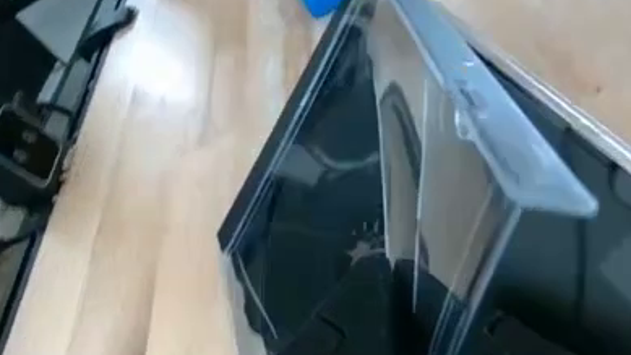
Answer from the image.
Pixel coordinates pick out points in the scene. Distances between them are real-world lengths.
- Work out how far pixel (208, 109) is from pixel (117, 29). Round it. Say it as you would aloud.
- twenty-two centimetres
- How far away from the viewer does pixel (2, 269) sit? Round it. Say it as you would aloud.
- thirty-two centimetres
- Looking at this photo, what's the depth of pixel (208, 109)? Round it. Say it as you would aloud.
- thirty-one centimetres
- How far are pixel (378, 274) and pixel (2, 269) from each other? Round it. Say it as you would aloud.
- thirty centimetres
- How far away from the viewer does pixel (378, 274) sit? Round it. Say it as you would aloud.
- nine centimetres
